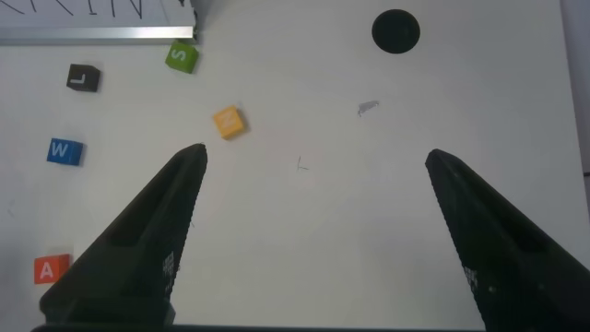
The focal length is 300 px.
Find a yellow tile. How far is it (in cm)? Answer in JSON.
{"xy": [229, 122], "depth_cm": 35.0}
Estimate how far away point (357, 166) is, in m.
0.352
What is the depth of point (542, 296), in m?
0.067
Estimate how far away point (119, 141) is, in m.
0.369
